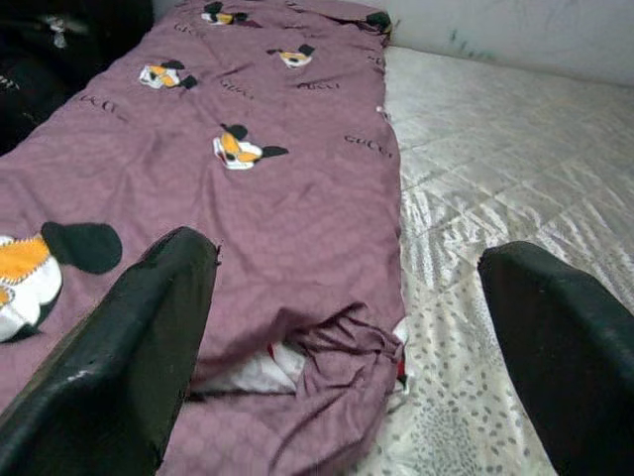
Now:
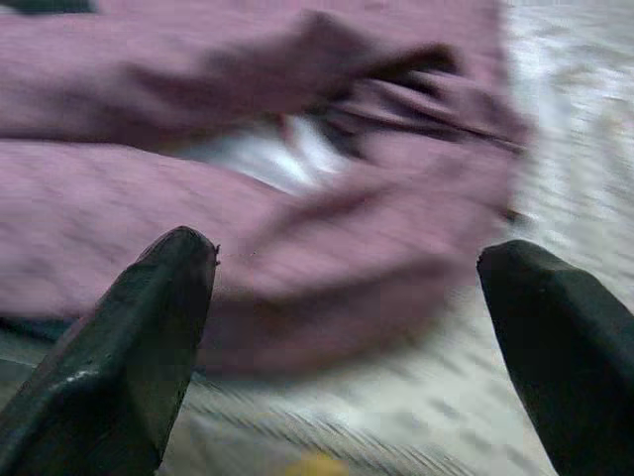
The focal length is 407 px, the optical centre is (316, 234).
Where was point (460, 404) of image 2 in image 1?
out of view
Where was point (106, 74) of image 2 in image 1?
hidden
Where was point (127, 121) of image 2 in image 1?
[195, 380]
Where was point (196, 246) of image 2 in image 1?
on the gripper
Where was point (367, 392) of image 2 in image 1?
out of view
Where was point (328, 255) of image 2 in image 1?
[308, 455]
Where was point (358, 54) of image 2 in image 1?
[308, 318]
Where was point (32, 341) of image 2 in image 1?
out of view
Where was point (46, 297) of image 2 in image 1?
out of view
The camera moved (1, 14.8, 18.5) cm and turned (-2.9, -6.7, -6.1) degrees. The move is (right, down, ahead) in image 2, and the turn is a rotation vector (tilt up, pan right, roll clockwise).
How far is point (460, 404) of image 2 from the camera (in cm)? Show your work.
Same point in image 1: out of view, so can't triangulate
Depth: about 16.9 cm
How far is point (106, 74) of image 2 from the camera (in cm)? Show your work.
Same point in image 1: hidden, so can't triangulate
Depth: about 17.0 cm
